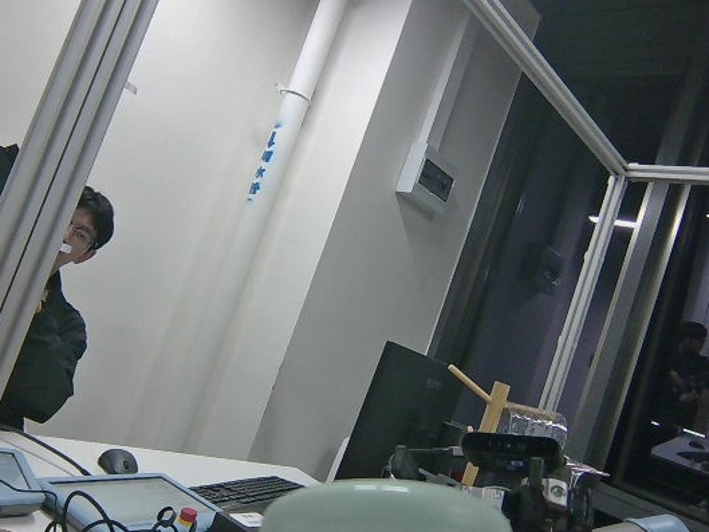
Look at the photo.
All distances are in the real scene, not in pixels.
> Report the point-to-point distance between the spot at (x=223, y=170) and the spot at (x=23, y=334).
2.25 m
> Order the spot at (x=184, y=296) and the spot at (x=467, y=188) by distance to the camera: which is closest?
the spot at (x=184, y=296)
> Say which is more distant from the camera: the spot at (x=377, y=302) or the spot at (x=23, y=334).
the spot at (x=377, y=302)
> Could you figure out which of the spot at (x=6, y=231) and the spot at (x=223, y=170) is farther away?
the spot at (x=223, y=170)
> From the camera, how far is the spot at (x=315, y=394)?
2.66 m
